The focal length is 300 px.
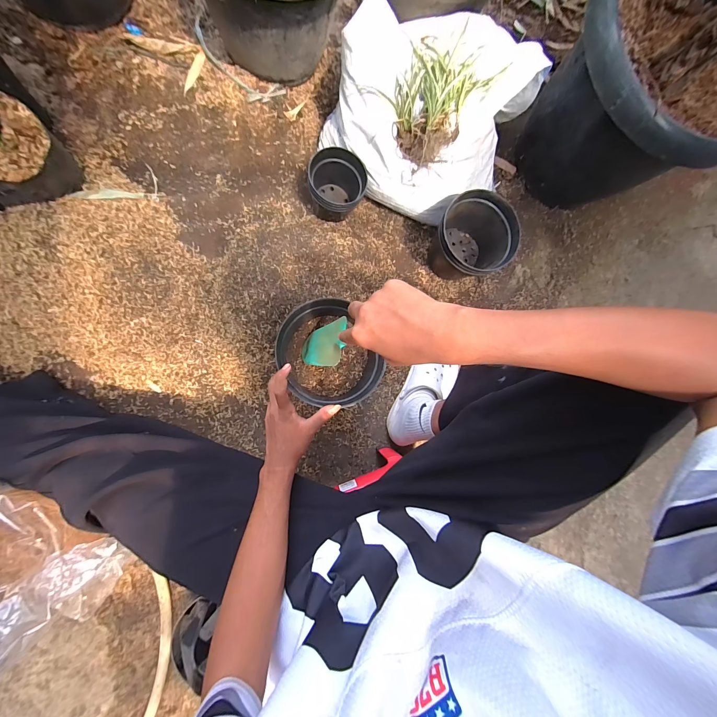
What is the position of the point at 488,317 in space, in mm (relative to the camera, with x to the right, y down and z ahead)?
(115, -36, 265)

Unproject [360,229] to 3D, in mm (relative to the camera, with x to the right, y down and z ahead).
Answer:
(4, -317, 738)

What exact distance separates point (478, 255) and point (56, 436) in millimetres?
919

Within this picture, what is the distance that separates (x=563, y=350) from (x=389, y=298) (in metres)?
0.160

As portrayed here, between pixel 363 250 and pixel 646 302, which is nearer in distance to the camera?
pixel 363 250

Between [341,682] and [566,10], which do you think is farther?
[566,10]

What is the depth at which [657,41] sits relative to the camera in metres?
0.603

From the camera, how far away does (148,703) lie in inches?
24.14

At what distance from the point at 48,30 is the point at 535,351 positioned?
1.141 meters

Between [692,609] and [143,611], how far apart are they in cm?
87.2

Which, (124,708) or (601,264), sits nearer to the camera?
(124,708)

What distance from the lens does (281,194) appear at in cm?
71.8

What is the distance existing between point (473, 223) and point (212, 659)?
0.892 meters

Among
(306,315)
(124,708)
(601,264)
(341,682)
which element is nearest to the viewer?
(341,682)

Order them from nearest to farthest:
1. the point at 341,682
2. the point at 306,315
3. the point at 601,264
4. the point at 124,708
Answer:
the point at 341,682 < the point at 306,315 < the point at 124,708 < the point at 601,264

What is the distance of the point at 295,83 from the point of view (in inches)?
28.56

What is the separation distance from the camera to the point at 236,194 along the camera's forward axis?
2.297ft

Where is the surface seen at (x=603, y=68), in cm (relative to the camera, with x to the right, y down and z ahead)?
(42.9, -50.9, 52.8)

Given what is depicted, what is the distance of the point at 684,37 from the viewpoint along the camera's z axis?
0.524m

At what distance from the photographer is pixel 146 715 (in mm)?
610

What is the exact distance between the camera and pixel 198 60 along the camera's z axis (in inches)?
27.38

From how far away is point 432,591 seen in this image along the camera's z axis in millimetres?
307

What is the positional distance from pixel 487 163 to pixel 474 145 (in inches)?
3.45
